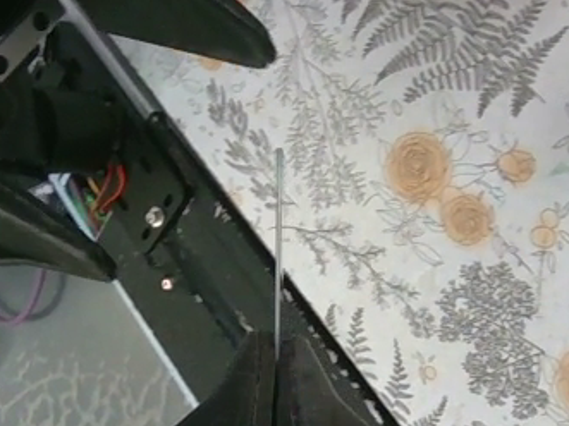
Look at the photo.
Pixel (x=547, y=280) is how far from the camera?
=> About 0.376 m
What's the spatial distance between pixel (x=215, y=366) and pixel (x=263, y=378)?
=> About 0.421 m
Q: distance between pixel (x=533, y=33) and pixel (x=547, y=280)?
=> About 0.124 m
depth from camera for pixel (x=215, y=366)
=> About 0.520 m
